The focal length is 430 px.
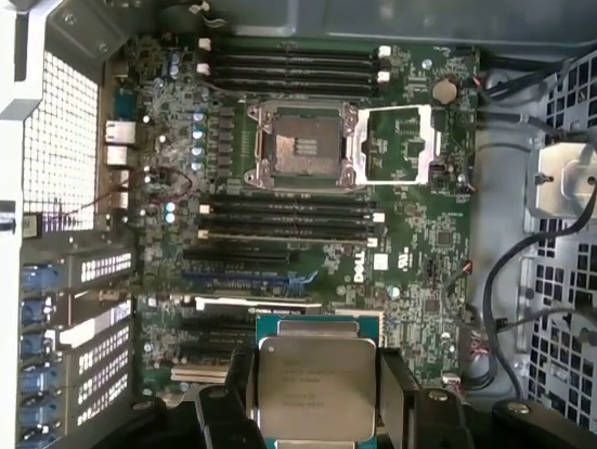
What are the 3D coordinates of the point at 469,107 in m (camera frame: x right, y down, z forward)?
(0.146, -0.100, 0.372)

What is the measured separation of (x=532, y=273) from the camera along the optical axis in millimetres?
386

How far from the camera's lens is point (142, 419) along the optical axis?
0.095 m

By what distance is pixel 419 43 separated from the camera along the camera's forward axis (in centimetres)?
37.0

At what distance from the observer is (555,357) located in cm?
34.8

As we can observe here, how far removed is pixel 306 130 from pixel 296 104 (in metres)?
0.024

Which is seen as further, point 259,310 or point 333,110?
point 333,110

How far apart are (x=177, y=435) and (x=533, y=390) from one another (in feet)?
1.220

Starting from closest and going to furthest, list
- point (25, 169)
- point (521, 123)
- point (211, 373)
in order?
1. point (25, 169)
2. point (211, 373)
3. point (521, 123)

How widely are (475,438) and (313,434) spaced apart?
2.62 inches

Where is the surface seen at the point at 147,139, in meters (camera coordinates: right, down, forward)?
(-0.129, -0.073, 0.362)

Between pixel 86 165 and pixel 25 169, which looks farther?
pixel 86 165

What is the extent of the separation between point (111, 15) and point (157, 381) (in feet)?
0.951

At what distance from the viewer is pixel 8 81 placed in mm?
229

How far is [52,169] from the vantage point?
10.50 inches

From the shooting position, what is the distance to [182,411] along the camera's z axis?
0.353 ft

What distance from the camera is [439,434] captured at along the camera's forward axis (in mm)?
92

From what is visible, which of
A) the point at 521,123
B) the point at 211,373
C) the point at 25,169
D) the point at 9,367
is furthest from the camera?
the point at 521,123

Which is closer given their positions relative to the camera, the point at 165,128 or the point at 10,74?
the point at 10,74

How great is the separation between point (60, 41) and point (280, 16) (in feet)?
0.533

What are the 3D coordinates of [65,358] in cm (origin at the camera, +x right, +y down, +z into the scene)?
(-14.6, 8.4, 25.9)

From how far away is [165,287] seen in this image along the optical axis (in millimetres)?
367

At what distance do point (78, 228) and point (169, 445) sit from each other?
247 mm
